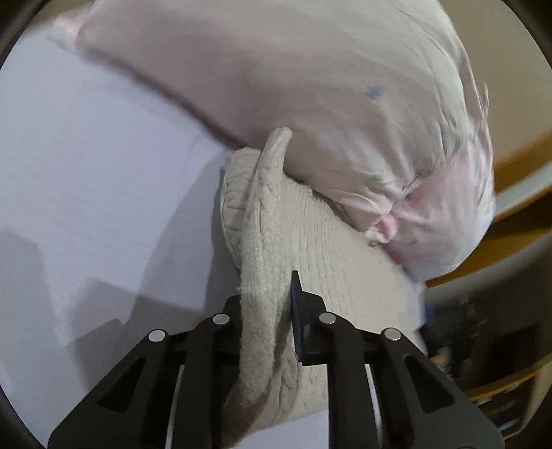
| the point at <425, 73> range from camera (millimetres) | 120 |
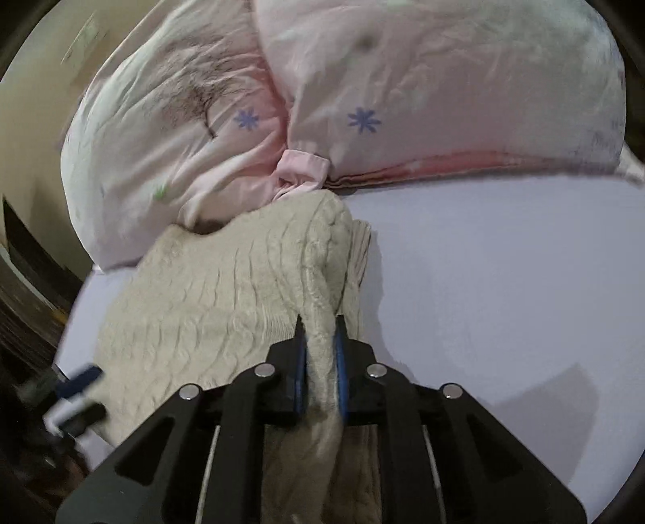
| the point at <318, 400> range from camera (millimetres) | 81 |
